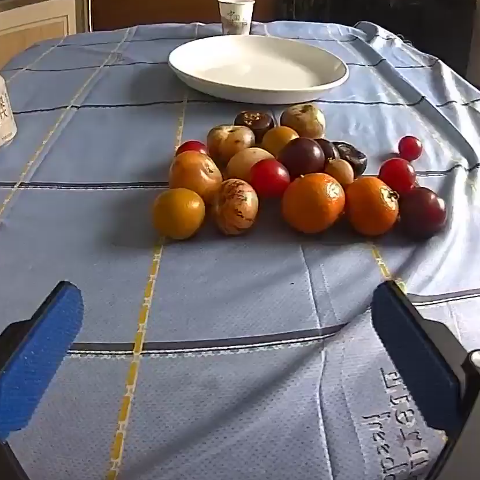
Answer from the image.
Operator: How much jaw opening does the orange fruit at <312, 201> require?
Robot: Approximately 4.6 centimetres.
Operator: What's the distance from my viewpoint to the orange fruit at <312, 201>?
Robot: Roughly 24.2 centimetres from the viewpoint.
Operator: Which one's further back, the white plate at <236, 68> or the paper cup at <236, 11>?
Robot: Probably the paper cup.
